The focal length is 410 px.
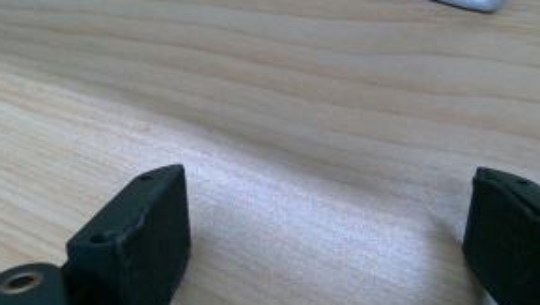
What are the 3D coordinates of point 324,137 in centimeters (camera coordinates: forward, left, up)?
(12.2, -1.7, 0.4)

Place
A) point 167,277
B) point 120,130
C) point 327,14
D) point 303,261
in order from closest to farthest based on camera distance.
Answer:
point 167,277 < point 303,261 < point 120,130 < point 327,14

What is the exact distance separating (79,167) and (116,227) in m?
0.062

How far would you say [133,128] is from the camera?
12.7 centimetres

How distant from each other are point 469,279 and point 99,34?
142 mm

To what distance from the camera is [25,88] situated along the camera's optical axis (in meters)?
0.137

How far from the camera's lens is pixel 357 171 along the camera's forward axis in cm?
11.6

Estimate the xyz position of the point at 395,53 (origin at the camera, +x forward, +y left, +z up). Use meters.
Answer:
(0.139, -0.043, 0.034)

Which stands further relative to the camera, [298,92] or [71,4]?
[71,4]

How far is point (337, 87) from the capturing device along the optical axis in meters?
0.132

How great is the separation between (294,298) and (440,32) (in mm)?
106

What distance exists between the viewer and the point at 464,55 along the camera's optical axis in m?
0.137

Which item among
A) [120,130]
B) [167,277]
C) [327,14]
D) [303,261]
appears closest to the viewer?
[167,277]

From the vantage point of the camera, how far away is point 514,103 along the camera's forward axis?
126mm

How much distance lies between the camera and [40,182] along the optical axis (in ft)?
0.389

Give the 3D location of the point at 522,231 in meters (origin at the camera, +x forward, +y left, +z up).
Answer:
(0.070, -0.046, -0.014)

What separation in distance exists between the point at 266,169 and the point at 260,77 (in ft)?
0.113

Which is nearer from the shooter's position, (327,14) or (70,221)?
(70,221)

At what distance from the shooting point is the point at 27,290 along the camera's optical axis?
0.059 meters

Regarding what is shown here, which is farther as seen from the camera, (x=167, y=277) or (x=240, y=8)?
(x=240, y=8)

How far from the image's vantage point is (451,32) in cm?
14.3

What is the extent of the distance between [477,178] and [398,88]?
0.053m

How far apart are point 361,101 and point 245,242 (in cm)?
5.8
